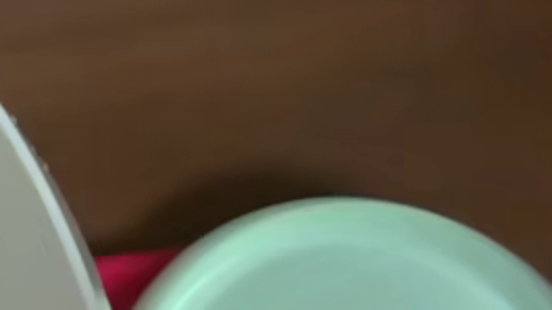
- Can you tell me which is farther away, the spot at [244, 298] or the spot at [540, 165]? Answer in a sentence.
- Of the spot at [244, 298] and the spot at [540, 165], the more distant from the viewpoint is the spot at [540, 165].
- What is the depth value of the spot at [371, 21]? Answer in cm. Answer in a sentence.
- Seen from the camera, the spot at [371, 21] lies at a depth of 36.6 cm.
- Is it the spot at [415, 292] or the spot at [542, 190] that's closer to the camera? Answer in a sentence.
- Looking at the spot at [415, 292] and the spot at [542, 190], what sits nearer the lens is the spot at [415, 292].
